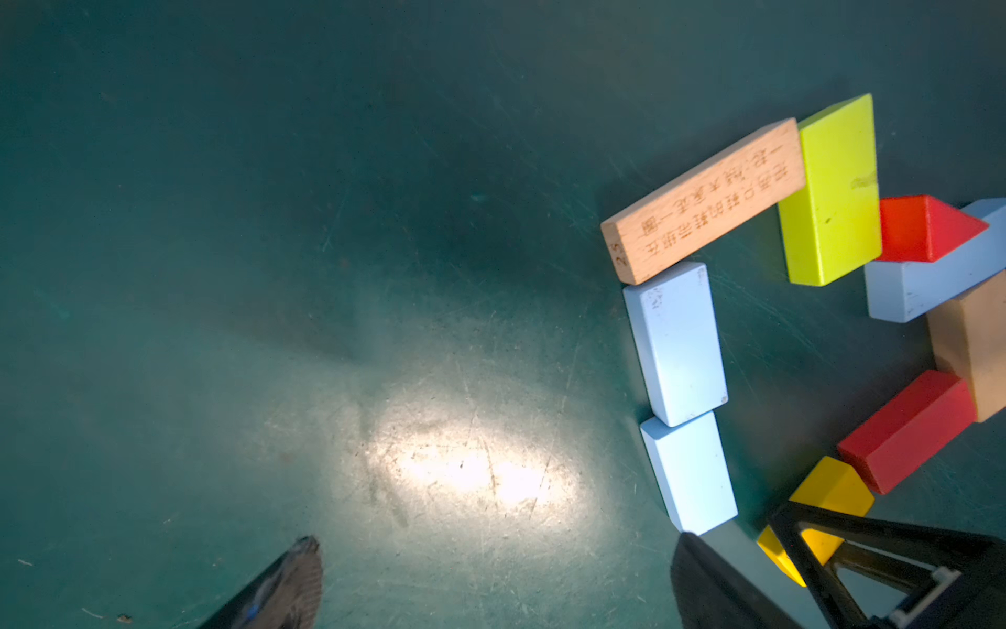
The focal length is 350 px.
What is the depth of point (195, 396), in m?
0.134
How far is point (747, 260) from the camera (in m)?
0.153
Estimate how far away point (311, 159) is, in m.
0.119
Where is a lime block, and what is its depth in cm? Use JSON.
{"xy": [833, 190], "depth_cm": 13.6}
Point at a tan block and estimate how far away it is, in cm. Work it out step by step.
Location: (706, 200)
Opposite edges: (690, 169), (726, 232)
Apparent span = sqrt((726 - 690)^2 + (232 - 169)^2) = 73 px
Actual span ≈ 2.7 cm
Depth = focal length * actual span / apparent span = 350 * 2.7 / 73 = 12.9 cm
